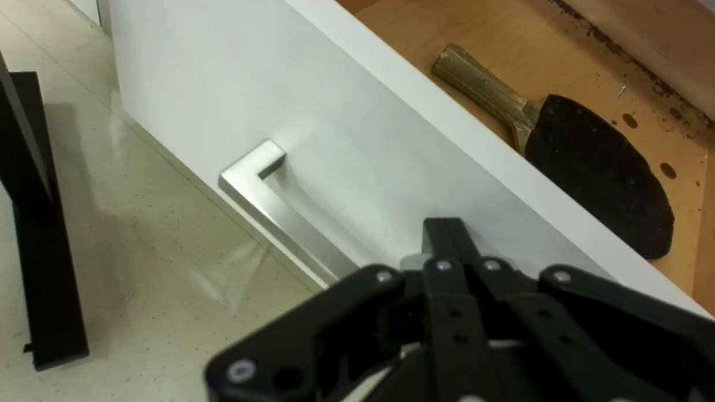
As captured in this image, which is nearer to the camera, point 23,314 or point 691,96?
point 691,96

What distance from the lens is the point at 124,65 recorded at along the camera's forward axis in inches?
9.73

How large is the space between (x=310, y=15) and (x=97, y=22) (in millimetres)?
1162

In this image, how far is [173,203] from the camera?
96.1 centimetres

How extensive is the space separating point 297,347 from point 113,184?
99.4cm

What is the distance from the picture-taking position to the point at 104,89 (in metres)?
1.036

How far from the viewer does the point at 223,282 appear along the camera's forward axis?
3.008ft

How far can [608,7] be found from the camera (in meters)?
0.529

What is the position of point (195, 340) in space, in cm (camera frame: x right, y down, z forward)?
(-32.0, 27.6, 84.7)

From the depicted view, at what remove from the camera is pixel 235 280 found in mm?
928

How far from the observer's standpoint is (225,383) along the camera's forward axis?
3.23 inches

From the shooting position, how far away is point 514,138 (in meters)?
0.368

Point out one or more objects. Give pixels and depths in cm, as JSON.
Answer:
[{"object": "wooden handle", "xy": [485, 88], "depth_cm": 36.2}, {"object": "metal bar handle", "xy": [291, 222], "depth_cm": 19.1}, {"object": "black leg", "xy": [47, 269], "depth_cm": 77.0}]

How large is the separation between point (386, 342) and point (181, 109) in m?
0.182

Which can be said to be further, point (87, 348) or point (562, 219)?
point (87, 348)

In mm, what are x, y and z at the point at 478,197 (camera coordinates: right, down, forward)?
(44, -1, 156)

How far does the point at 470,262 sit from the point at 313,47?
0.096 metres

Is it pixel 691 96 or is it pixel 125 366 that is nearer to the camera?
pixel 691 96
